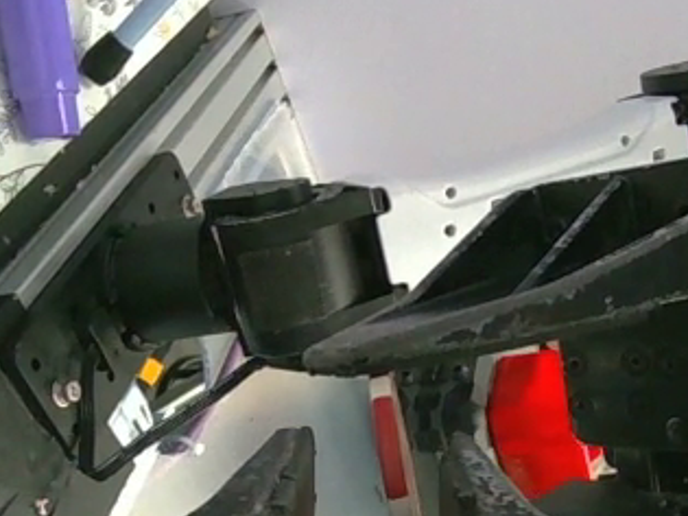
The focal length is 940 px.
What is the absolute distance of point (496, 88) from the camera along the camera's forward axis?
73.6cm

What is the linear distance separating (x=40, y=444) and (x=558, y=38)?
1.554ft

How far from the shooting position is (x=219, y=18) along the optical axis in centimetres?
71.9

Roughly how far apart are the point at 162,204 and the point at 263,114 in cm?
19.1

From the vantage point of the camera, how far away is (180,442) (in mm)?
540

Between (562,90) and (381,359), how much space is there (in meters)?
0.617

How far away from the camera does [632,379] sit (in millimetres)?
200

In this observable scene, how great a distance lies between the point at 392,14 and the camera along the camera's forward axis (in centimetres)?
72.0

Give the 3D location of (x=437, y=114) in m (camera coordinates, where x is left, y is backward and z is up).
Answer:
(-0.076, -0.760, 0.113)

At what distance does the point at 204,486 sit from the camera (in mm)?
562

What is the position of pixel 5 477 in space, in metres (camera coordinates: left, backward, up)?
(0.147, -0.409, -0.096)

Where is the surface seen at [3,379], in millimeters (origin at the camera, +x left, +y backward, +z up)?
(151, -422, -55)

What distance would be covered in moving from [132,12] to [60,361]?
0.195 meters

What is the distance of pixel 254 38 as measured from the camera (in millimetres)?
739

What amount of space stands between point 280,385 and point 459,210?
0.889 feet

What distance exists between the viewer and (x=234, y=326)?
47.7 centimetres

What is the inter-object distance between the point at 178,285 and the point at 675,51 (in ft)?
1.394

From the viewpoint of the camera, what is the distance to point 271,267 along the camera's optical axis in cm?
42.9
